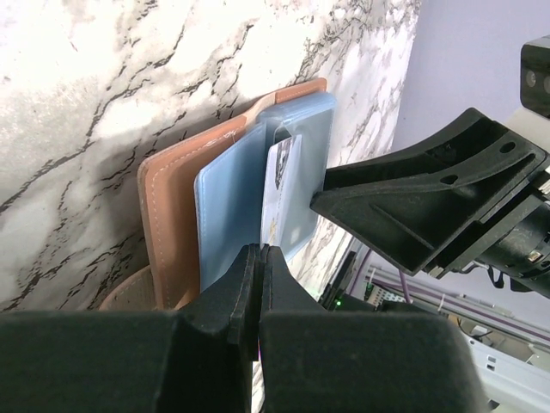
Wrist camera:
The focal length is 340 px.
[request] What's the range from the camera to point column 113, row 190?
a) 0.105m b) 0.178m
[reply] a
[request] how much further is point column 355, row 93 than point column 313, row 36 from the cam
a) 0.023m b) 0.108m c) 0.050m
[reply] b
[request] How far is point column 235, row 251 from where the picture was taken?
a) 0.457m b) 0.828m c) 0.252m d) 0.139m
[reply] d
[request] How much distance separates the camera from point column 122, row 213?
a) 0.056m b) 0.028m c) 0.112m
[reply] c
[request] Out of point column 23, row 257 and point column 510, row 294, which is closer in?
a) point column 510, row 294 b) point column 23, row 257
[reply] b
